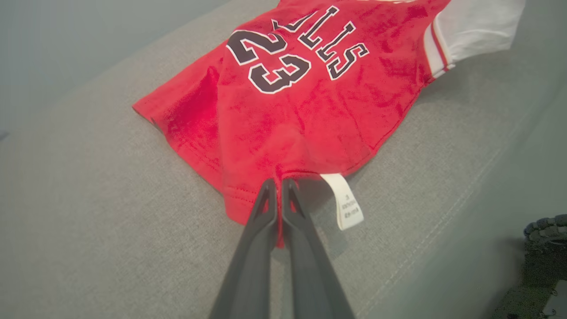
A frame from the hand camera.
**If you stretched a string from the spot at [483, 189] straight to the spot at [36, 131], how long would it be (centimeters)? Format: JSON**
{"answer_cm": 53.6}

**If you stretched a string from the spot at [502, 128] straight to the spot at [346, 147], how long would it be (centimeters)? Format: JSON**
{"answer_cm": 18.8}

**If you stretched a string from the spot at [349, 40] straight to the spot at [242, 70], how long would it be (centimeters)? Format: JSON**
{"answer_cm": 13.8}

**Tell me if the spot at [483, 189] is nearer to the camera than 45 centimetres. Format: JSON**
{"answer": true}

